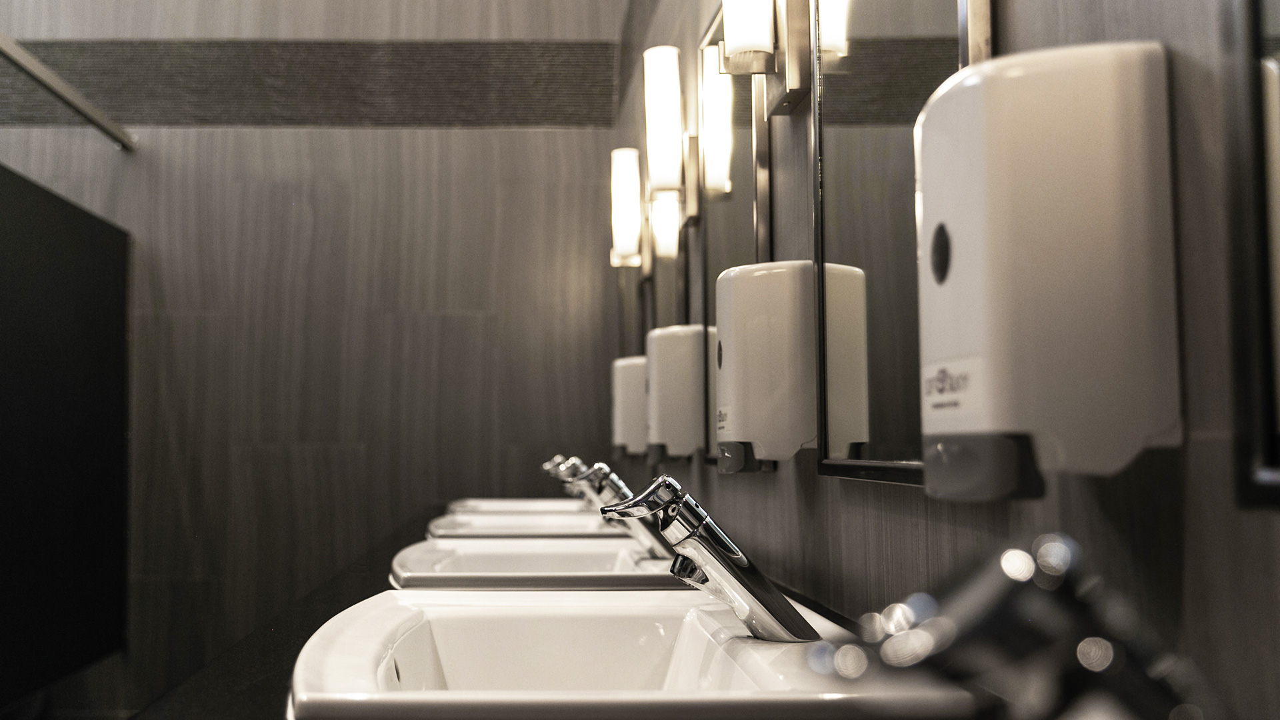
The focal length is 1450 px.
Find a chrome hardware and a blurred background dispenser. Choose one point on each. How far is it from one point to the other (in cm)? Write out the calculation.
Chrome hardware: at (716, 563), depth ≈ 111.2 cm
Blurred background dispenser: at (1046, 269), depth ≈ 82.1 cm
Difference across the image ≈ 26.9 cm
Depth difference = 111.2 - 82.1 = 29.1 cm
Distance = sqrt(difference across the image^2 + depth difference^2) = sqrt(26.9^2 + 29.1^2) = 39.6 cm
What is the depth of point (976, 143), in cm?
84.3
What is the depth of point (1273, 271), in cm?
78.7
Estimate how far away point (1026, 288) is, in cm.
82.4
